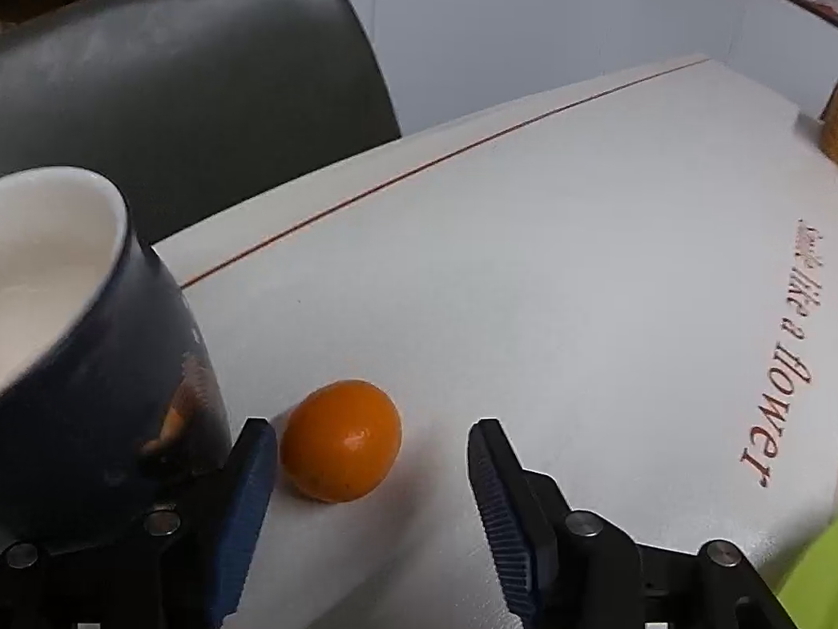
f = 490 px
> The small orange at <339, 446> width?
Options: 3.4 cm | 1.6 cm
3.4 cm
> the depth at the dark mug at <23, 374>?
Options: 3.0 cm | 5.8 cm
5.8 cm
> please estimate depth for the small orange at <339, 446>
Options: 11.9 cm | 5.5 cm | 1.2 cm | 2.5 cm
11.9 cm
